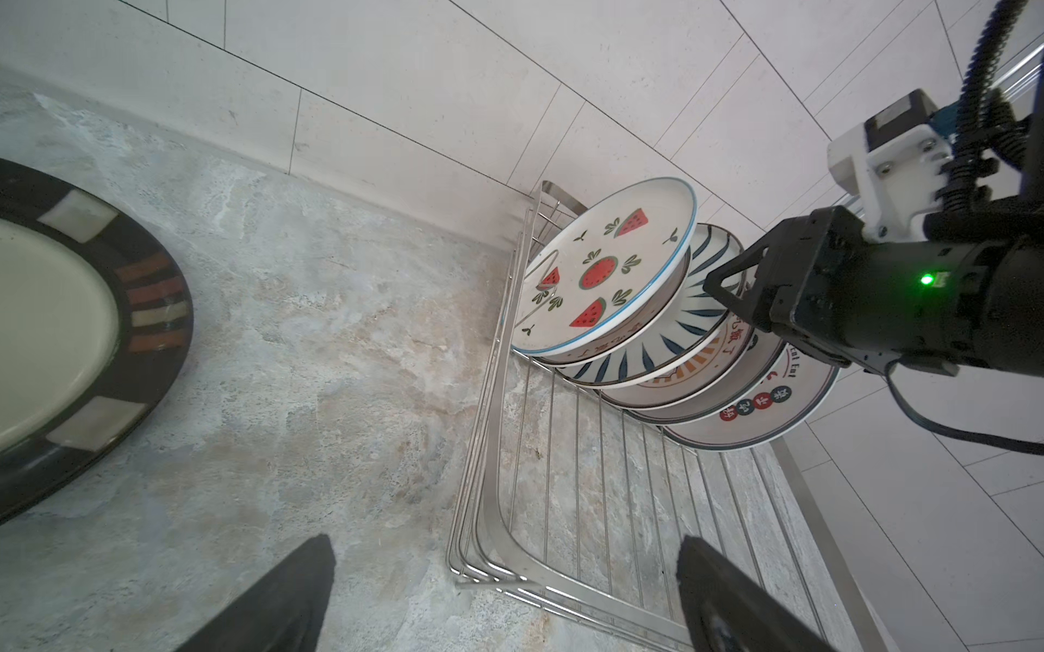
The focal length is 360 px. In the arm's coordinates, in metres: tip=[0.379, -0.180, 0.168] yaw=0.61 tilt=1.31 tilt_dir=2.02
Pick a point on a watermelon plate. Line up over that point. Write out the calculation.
Watermelon plate: at (607, 264)
Spot straight below the gripper: below the image
Gap right in the image: about 0.128 m
Gap up in the image: about 0.260 m
Image right, in the arm's axes = (cos(yaw), sin(yaw)) = (cos(0.61), sin(0.61)) = (0.820, 0.573)
Image up, in the arm's axes = (-sin(yaw), cos(yaw)) = (-0.573, 0.820)
Move = gap right * image right + gap up * image up = 0.128 * (0.820, 0.573) + 0.260 * (-0.573, 0.820) = (-0.044, 0.287) m
New position = tip + move = (0.379, -0.180) + (-0.044, 0.287) = (0.335, 0.107) m
Length of the move = sqrt((-0.044)^2 + 0.287^2) = 0.290 m
Lined up to begin with (within 0.02 m)? 0.290 >= 0.02, so no
